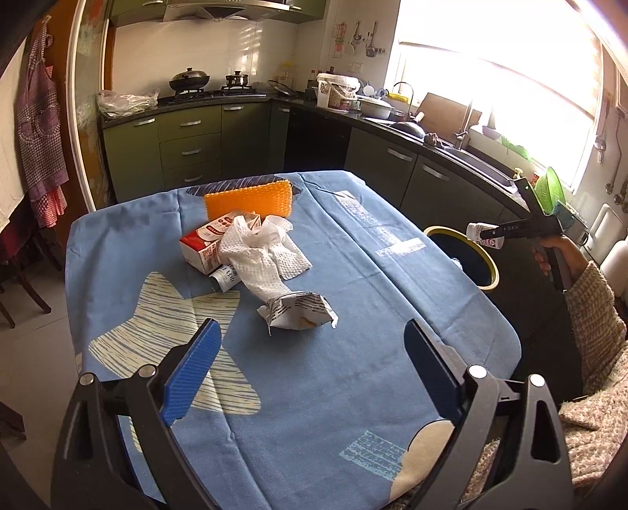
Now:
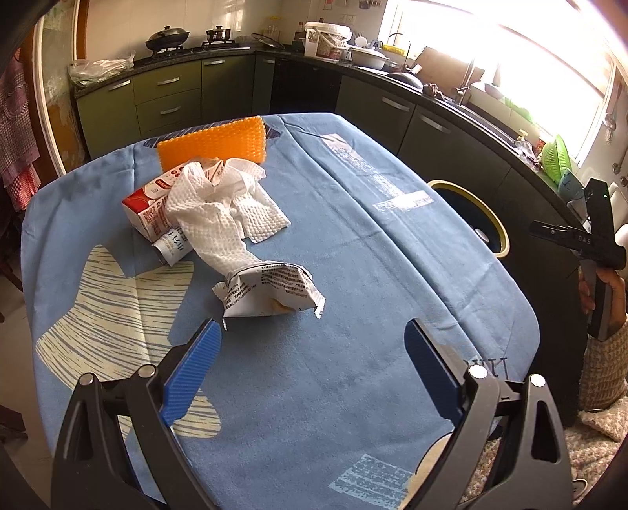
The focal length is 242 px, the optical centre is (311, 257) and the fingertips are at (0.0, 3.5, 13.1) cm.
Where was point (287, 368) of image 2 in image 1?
[310, 365]
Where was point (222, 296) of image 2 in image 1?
[265, 315]
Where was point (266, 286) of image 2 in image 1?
[298, 307]
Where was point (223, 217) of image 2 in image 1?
[265, 259]
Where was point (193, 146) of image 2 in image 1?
[235, 201]
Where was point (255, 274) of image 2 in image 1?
[291, 298]
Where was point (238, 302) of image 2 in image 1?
[279, 316]
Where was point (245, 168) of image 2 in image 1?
[278, 222]
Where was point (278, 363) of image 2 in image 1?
[303, 362]
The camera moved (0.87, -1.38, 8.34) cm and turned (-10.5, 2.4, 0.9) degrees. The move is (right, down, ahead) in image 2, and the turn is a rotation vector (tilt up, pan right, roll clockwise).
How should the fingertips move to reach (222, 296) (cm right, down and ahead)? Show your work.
Same point in image 1: (265, 315)
Lens distortion: too large to triangulate
Estimated depth ≈ 17.8 cm
Right of the camera ≈ -7.0 cm
Down from the camera ≈ 3.1 cm
From the fingertips = (right, down, depth) - fingertips = (-7.0, 3.1, 17.8) - (0.0, 3.5, 13.1) = (-7.0, -0.4, 4.7) cm
Between the fingers? no
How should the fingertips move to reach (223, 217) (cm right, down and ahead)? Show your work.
Same point in image 1: (265, 259)
Lens distortion: too large to triangulate
Estimated depth ≈ 19.6 cm
Right of the camera ≈ -7.6 cm
Down from the camera ≈ -3.4 cm
From the fingertips = (right, down, depth) - fingertips = (-7.6, -3.4, 19.6) - (0.0, 3.5, 13.1) = (-7.6, -6.9, 6.5) cm
Between the fingers? no
